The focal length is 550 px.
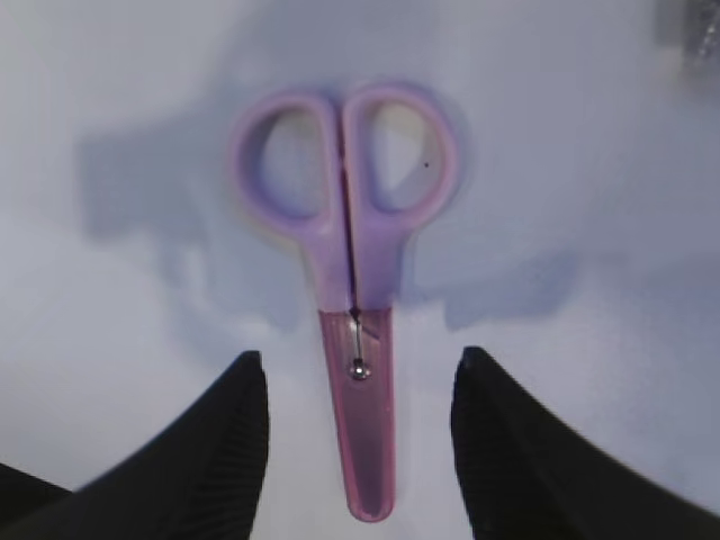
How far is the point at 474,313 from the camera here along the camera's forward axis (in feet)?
0.488

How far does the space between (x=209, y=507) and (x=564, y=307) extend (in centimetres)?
10.5

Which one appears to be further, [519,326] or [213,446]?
[519,326]

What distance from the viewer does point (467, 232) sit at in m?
0.141

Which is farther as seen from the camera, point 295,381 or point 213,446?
point 295,381

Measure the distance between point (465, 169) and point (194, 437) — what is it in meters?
0.087

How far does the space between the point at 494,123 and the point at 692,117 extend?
4.5 cm

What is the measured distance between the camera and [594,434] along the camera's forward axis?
0.160 m

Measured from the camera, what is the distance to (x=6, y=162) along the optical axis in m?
0.140

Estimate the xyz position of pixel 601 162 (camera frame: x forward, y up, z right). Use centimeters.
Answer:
(13.4, 2.1, 5.8)

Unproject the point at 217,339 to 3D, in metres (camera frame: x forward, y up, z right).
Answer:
(0.155, -0.025, -0.040)

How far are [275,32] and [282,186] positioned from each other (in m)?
0.036

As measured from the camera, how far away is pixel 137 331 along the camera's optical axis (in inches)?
6.09

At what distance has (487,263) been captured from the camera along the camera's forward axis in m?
0.144

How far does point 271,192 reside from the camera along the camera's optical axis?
139 millimetres

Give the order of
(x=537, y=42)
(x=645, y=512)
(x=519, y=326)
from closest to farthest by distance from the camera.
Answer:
1. (x=645, y=512)
2. (x=537, y=42)
3. (x=519, y=326)

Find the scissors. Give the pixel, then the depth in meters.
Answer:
[350,259], 0.142 meters

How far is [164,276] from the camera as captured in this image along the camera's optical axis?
0.488 ft
